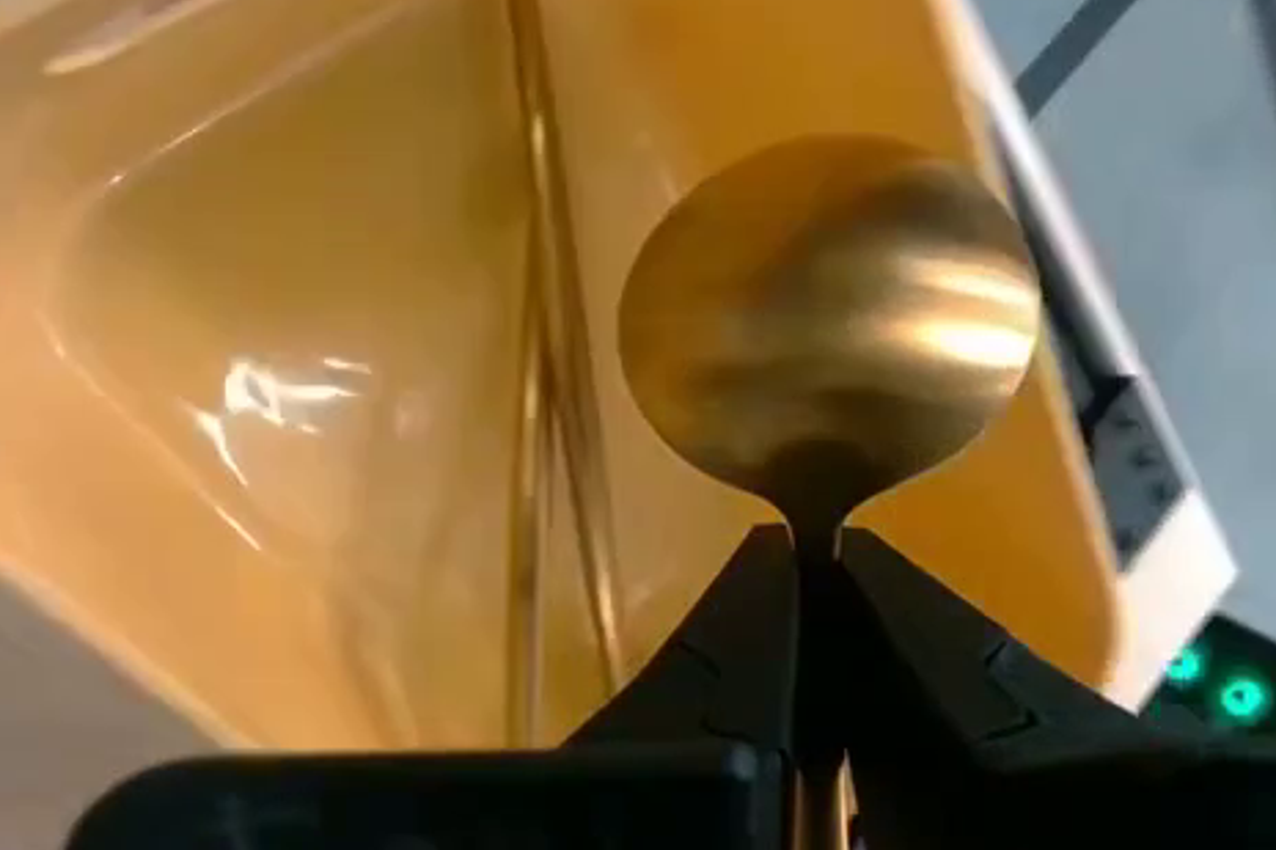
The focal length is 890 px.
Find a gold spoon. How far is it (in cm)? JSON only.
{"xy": [826, 320], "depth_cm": 9.4}
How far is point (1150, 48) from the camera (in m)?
1.530
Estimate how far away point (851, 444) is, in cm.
9.5
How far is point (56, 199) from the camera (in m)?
0.141
